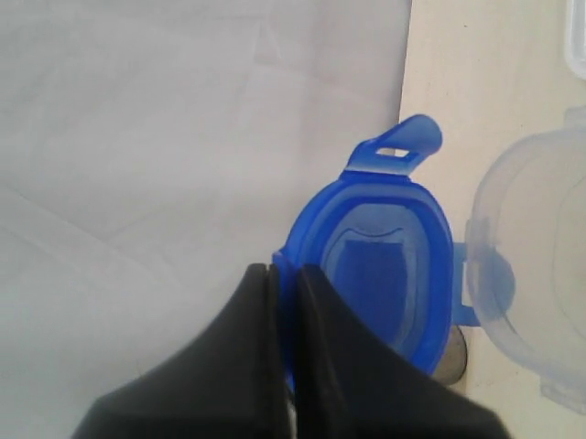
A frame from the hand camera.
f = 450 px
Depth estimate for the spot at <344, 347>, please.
~0.077 metres
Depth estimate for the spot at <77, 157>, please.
~0.412 metres
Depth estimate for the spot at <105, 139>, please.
~0.419 metres
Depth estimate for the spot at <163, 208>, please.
~0.434 metres
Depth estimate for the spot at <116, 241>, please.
~0.421 metres
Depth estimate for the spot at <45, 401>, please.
~0.403 metres
